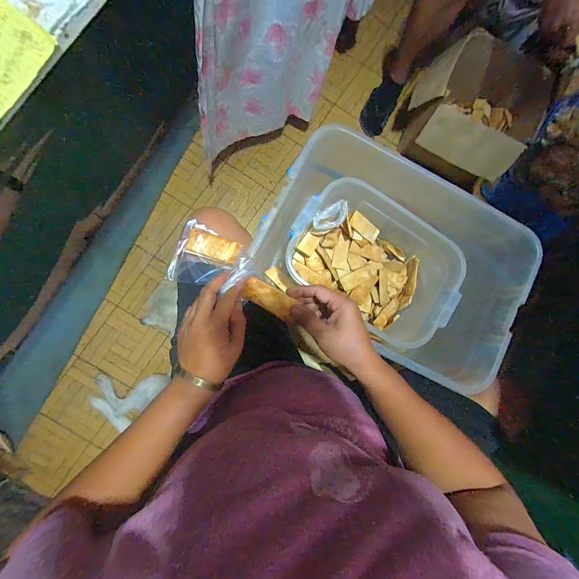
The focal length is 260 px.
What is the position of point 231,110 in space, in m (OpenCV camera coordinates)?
(-0.163, -0.503, 0.729)

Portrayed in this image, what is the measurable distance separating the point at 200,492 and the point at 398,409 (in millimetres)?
233

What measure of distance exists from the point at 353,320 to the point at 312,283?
0.291 meters

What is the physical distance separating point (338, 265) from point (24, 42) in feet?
1.893

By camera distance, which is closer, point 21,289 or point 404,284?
point 404,284

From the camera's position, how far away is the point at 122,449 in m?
0.283

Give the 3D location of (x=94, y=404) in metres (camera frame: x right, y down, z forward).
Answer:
(-0.672, 0.395, 0.895)

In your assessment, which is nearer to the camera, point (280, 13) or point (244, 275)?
point (244, 275)

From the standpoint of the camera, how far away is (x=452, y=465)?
0.978ft

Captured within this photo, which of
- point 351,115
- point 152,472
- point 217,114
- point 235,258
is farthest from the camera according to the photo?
point 351,115

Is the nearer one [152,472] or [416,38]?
[152,472]

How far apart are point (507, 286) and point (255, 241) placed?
49.3 cm

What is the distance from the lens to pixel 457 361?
527 millimetres

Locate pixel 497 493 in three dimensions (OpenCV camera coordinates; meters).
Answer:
(0.228, 0.224, 0.285)

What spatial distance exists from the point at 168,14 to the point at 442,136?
896mm

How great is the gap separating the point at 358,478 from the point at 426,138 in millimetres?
1019

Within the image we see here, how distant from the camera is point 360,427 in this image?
32.7cm

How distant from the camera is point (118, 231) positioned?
96.4 cm

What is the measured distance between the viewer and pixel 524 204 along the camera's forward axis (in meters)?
1.234

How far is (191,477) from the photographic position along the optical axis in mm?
208

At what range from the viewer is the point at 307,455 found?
23.8cm

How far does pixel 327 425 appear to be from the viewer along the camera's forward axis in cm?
29.6

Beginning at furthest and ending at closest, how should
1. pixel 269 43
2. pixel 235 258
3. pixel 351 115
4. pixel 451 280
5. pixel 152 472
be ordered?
1. pixel 351 115
2. pixel 269 43
3. pixel 451 280
4. pixel 235 258
5. pixel 152 472
